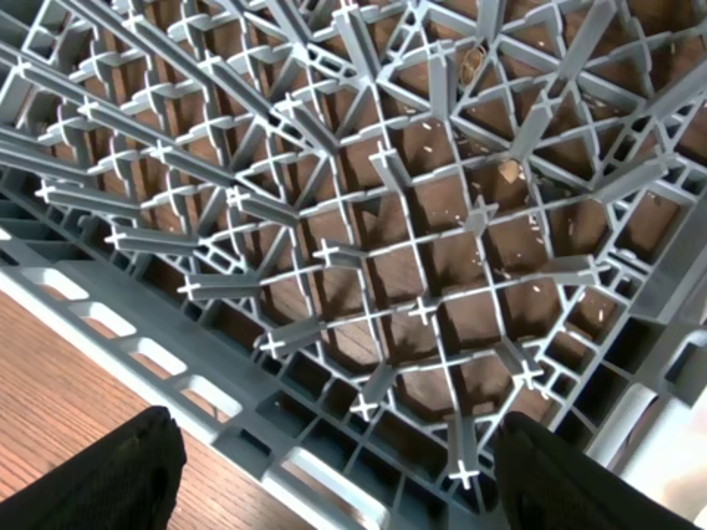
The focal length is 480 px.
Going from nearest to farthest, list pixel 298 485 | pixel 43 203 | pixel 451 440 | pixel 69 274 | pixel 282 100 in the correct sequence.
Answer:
pixel 298 485, pixel 451 440, pixel 69 274, pixel 282 100, pixel 43 203

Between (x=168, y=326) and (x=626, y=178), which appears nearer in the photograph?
(x=626, y=178)

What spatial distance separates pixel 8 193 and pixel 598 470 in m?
0.42

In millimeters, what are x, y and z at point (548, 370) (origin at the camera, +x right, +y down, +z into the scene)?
(115, 62, 287)

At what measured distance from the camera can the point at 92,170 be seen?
34.5 cm

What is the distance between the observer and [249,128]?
0.33 meters

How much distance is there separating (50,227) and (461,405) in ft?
1.05

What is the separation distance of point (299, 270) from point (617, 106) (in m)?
0.21

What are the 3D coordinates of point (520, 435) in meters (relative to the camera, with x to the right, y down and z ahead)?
(0.030, 0.030, 0.086)

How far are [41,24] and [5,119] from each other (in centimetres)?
8.0

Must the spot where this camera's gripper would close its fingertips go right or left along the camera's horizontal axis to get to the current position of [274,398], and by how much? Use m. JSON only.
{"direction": "left", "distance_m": 0.045}

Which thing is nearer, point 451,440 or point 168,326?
point 451,440

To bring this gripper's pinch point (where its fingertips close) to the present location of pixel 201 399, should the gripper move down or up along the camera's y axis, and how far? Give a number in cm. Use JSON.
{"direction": "down", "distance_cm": 4.5}

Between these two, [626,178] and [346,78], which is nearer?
[626,178]

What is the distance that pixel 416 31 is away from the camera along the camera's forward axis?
30.2 centimetres

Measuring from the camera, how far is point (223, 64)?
249 millimetres

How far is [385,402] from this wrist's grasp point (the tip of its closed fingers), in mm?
214

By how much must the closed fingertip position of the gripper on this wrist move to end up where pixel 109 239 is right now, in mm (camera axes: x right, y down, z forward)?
(-127, -48, 157)

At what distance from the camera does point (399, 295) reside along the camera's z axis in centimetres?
31.3

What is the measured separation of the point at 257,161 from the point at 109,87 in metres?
0.13

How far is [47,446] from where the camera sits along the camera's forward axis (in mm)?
368

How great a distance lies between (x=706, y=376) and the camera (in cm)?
19.4

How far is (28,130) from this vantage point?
1.180 ft

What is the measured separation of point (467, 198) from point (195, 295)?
170 mm

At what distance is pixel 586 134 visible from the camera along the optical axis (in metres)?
0.28

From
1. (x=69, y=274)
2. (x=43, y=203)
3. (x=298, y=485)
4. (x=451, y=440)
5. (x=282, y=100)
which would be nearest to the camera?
(x=298, y=485)

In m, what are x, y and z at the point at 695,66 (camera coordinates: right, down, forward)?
(0.154, -0.089, 0.218)
